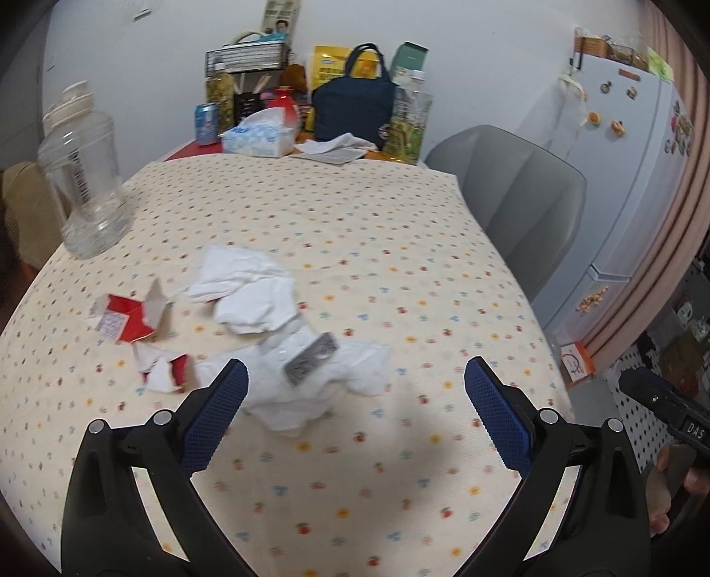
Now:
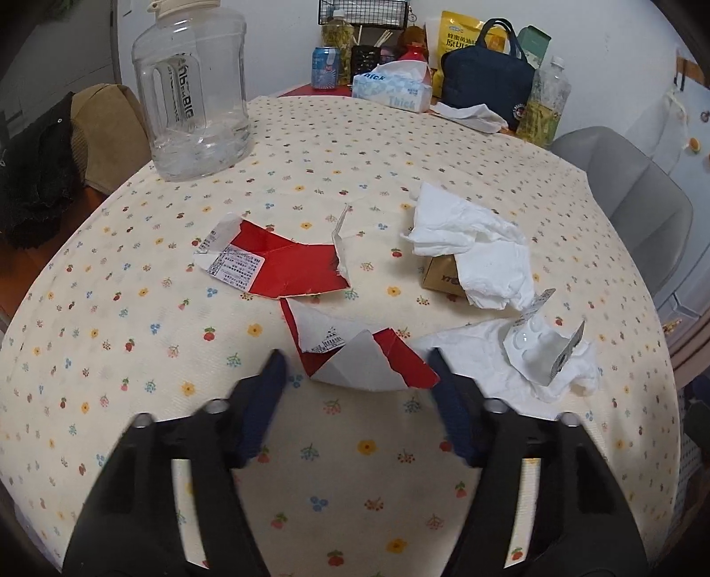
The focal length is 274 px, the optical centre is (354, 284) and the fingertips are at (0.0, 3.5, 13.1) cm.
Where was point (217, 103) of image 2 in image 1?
[101, 190]
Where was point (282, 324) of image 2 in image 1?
[133, 358]
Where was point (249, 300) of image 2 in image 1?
[119, 344]
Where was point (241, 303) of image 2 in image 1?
[115, 347]
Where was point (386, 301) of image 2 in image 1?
[194, 336]
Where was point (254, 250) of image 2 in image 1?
[122, 311]
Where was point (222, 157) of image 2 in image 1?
[109, 236]
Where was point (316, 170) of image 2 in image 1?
[169, 239]
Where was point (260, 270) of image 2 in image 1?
[125, 324]
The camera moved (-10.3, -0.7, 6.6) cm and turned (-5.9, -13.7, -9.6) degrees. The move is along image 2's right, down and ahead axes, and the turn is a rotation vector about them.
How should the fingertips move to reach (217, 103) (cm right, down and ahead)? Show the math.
Match in image 1: (101, 190)
Lens distortion: too large to triangulate
Estimated depth ~ 19.8 cm
Right of the camera ~ -13.4 cm
Down from the camera ~ -17.6 cm
From the fingertips = (right, down, depth) - fingertips = (-13.4, -17.6, 19.8) - (0.0, 3.5, 13.1) = (-13.4, -21.1, 6.7) cm
Between the fingers? no
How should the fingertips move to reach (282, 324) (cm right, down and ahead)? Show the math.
Match in image 1: (133, 358)
Lens distortion: too large to triangulate
Estimated depth ~ 13.9 cm
Right of the camera ~ -3.8 cm
Down from the camera ~ 2.1 cm
From the fingertips = (right, down, depth) - fingertips = (-3.8, 2.1, 13.9) - (0.0, 3.5, 13.1) = (-3.8, -1.4, 0.8) cm
Between the fingers? maybe
